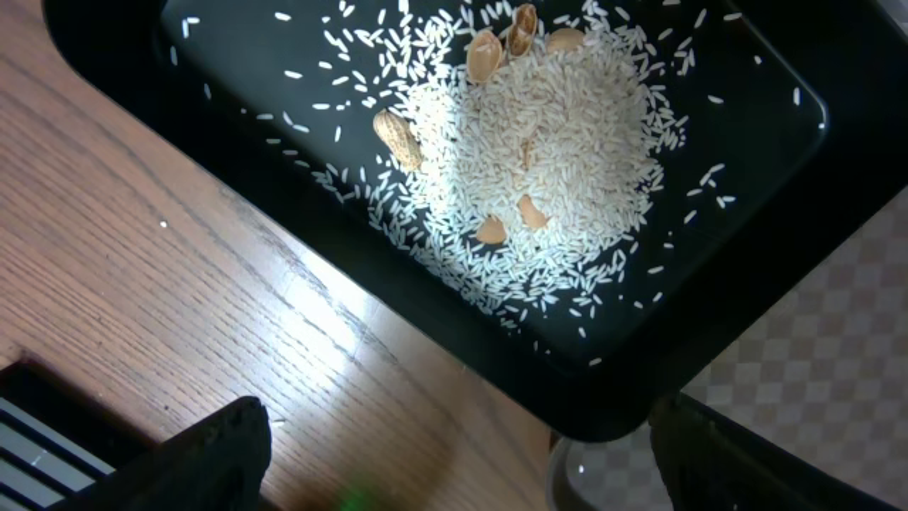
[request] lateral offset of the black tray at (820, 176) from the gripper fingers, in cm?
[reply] 15.5 centimetres right
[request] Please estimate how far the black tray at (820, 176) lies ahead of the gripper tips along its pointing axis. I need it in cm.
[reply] About 12.0 centimetres
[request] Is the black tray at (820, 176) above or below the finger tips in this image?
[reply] Above
